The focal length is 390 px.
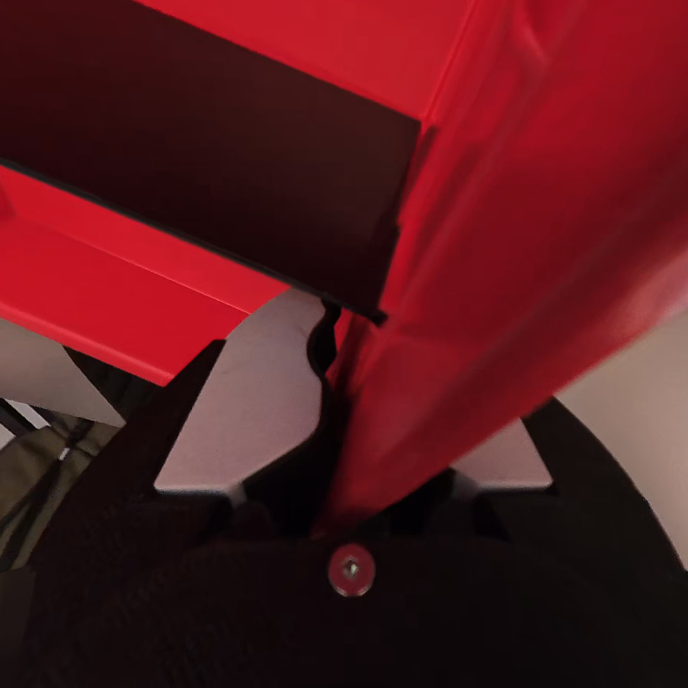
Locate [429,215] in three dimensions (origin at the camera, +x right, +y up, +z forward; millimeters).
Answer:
(17, 26, 75)

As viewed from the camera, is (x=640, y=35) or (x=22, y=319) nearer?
(x=640, y=35)

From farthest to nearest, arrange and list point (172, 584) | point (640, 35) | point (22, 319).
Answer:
point (22, 319) > point (172, 584) > point (640, 35)

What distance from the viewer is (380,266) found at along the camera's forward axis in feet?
0.287

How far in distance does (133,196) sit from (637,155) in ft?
0.294

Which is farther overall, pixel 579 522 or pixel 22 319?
pixel 22 319

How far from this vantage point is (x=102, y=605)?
53 mm

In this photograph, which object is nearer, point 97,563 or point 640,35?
point 640,35

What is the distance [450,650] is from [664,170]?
53 millimetres

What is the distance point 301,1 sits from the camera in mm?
98

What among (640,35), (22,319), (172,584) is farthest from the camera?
(22,319)

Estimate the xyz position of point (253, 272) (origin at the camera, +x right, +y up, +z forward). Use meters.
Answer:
(-0.043, 0.036, 0.188)

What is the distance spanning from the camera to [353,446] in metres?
0.078

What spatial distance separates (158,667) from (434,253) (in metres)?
0.064

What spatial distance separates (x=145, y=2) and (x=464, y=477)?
0.157 meters

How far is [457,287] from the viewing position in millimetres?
54

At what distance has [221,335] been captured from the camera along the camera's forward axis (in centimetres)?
20.6

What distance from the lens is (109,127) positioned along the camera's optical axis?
8.9cm

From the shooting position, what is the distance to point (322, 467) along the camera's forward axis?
0.077m

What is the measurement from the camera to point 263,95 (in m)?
0.105

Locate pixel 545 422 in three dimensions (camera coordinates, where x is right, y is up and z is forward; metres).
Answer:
(0.039, -0.014, 0.075)

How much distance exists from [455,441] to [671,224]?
0.032 m

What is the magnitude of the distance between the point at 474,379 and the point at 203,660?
0.141ft
